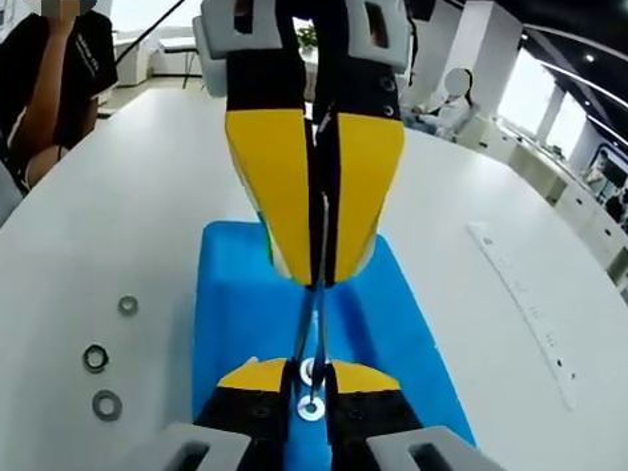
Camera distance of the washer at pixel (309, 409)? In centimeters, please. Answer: 13.9
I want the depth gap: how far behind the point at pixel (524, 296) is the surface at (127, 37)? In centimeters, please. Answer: 246.2
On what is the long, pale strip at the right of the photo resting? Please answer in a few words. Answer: On the white table.
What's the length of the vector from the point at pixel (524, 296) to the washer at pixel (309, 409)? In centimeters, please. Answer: 30.3
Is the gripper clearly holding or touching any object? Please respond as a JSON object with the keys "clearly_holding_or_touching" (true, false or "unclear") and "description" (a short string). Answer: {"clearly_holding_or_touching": "unclear", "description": "The fingertips are close together above the blue surface, near small ring-shaped pieces, but a firm grasp is not evident."}
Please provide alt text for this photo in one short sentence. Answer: A robotic gripper with yellow and black fingers reaches over a blue surface on a white table, with small metal rings nearby.
